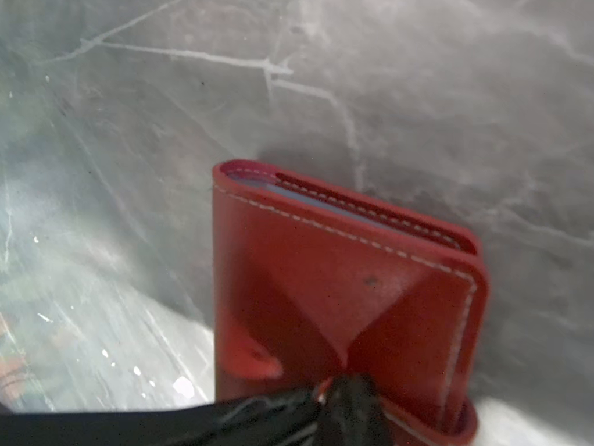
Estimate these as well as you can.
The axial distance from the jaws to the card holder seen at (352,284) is 0.7 cm.
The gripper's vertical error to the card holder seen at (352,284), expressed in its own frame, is 2.7 cm up.
